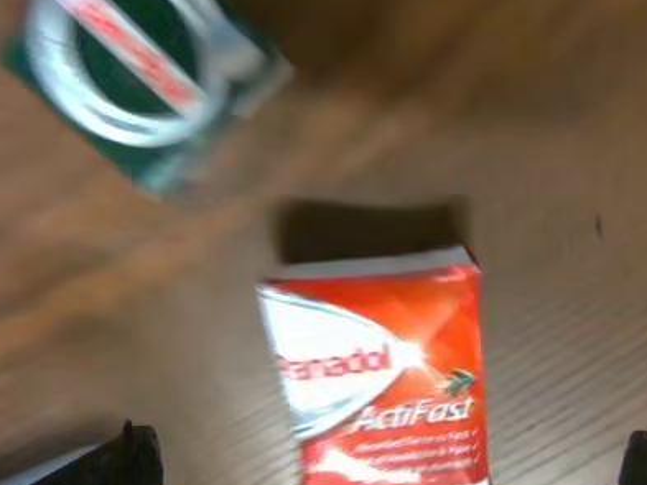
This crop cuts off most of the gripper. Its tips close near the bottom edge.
What's the distance from my viewpoint to the green Zam-Buk box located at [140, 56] (millimeters)?
Roughly 162 mm
Which way and how far, horizontally and vertically, to line the fingers up with the green Zam-Buk box (millimeters)?
77 mm left, 65 mm up
